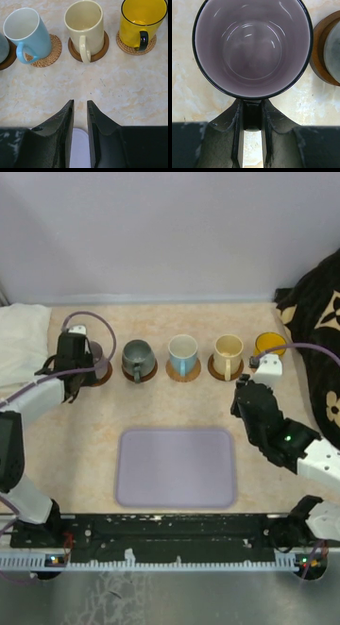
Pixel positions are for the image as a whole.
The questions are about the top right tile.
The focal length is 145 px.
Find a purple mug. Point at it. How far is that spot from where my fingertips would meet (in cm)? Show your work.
Where the fingertips would meet: pixel (253, 98), depth ~ 14.9 cm
Purple mug: pixel (252, 45), depth ~ 16.7 cm
Ahead = object depth - fingertip depth = 16.7 - 14.9 = 1.8 cm
Right of the fingertips ~ -0.1 cm
Down from the fingertips ~ -5.8 cm
Straight-line distance = sqrt(ahead**2 + right**2 + down**2) = sqrt(1.8**2 + (-0.1)**2 + (-5.8)**2) = 6.1 cm
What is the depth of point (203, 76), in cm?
20.9
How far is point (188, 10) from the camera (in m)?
0.202
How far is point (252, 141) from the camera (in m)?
0.217
